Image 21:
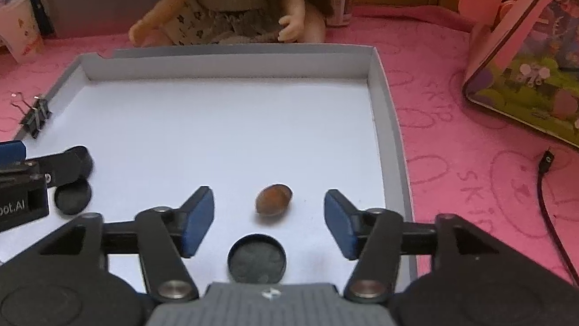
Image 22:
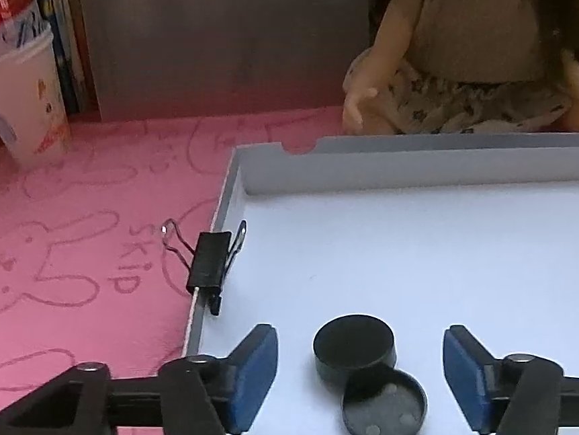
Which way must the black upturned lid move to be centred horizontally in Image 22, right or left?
left
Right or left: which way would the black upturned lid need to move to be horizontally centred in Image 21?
right
